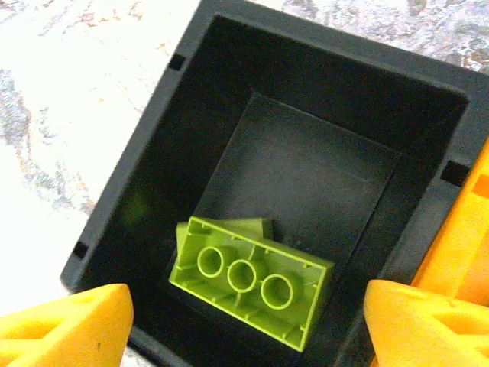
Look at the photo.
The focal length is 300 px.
If you push the black bin located at [153, 138] toward the centre of the photo, on which side of it are you, left or right?
left

Which way should the black bin located at [153, 138] be pushed to move it toward the middle of the photo, left or right?
right

